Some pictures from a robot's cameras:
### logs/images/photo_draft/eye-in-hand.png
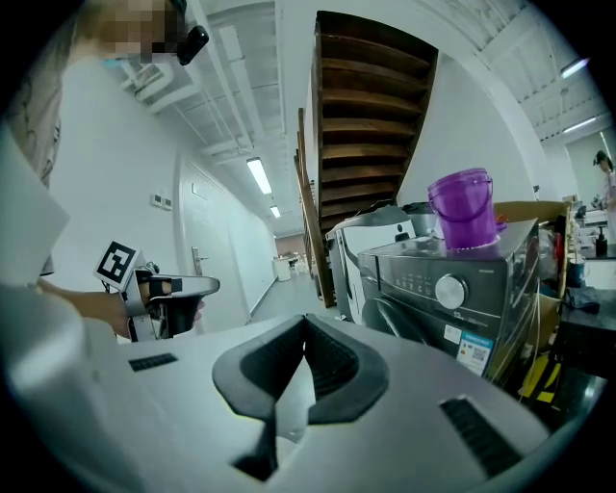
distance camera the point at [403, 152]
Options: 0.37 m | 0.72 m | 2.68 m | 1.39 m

1.39 m

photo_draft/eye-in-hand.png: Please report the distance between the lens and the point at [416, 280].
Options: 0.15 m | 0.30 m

0.30 m

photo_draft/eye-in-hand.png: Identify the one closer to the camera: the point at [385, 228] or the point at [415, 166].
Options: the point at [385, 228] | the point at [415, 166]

the point at [385, 228]

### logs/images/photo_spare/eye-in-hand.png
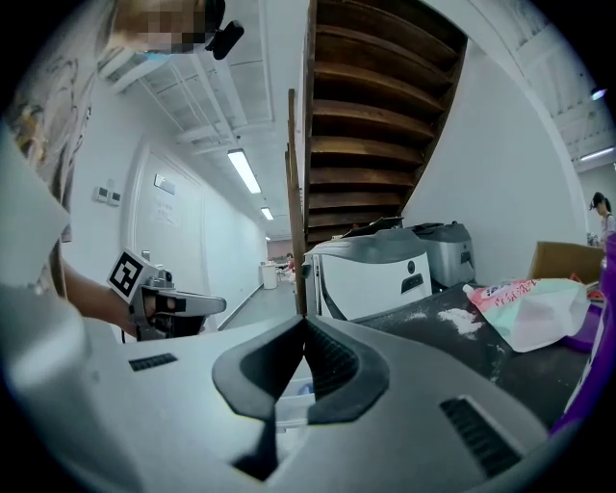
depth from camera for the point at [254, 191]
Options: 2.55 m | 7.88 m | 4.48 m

2.55 m

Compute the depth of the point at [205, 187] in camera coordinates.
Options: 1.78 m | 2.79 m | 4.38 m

1.78 m

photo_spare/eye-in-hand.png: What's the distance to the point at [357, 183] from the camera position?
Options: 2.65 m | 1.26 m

1.26 m

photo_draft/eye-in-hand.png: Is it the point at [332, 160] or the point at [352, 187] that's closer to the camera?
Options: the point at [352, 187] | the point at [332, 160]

the point at [332, 160]

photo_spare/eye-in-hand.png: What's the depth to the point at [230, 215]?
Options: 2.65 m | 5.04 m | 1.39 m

2.65 m

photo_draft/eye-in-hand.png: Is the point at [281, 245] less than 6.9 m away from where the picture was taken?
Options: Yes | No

Yes

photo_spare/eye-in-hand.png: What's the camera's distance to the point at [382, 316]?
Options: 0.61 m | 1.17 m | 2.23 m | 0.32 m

0.32 m

